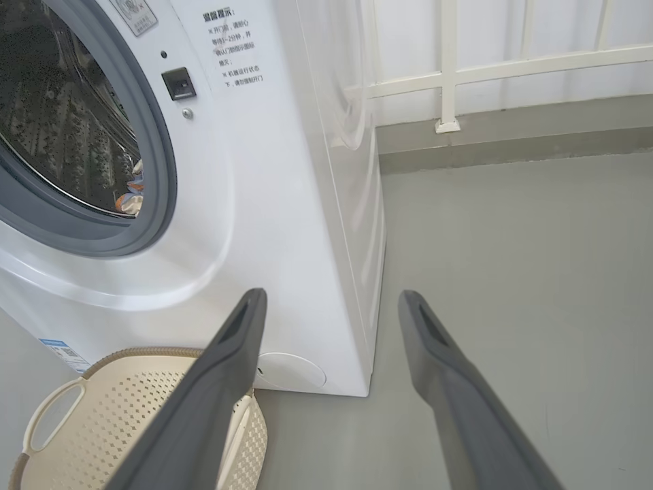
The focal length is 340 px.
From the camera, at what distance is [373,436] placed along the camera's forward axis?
0.458 metres

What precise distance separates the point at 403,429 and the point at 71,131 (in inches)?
28.65

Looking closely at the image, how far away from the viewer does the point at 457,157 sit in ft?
2.964

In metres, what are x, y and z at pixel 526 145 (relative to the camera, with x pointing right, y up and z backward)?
(0.517, 0.256, -0.854)

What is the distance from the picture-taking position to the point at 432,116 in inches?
38.77

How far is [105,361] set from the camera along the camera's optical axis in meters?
0.488

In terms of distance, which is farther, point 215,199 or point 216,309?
point 216,309

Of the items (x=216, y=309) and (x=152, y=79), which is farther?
(x=216, y=309)

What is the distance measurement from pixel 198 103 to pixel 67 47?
535mm

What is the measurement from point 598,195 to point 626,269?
0.231 metres

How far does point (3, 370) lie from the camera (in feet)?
2.289

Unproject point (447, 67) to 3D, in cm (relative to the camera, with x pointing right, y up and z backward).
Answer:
(31.0, 45.4, -84.2)

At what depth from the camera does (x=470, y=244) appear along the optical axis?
0.697 m

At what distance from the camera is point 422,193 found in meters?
0.882

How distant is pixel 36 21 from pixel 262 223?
562 millimetres

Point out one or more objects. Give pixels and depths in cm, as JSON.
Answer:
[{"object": "white railing", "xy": [444, 60], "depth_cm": 83.3}, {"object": "basket", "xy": [111, 422], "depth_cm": 50.9}]

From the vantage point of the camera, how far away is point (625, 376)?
17.24 inches

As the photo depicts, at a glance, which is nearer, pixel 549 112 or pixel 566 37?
pixel 566 37
